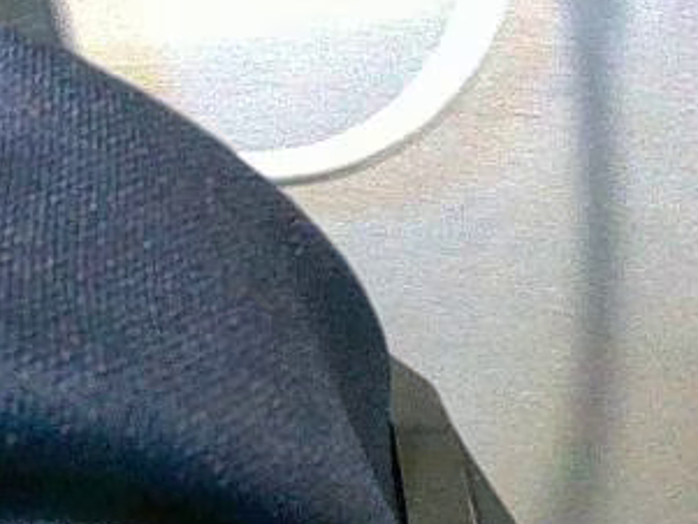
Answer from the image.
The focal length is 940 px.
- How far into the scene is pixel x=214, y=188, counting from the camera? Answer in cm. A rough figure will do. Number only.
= 7
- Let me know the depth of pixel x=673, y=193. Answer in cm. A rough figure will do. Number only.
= 55
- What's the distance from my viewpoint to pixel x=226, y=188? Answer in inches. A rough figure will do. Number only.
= 3
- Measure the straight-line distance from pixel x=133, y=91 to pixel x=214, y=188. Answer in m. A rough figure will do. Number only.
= 0.01
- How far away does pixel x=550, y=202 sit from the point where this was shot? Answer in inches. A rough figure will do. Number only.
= 22
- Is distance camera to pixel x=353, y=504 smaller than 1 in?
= No
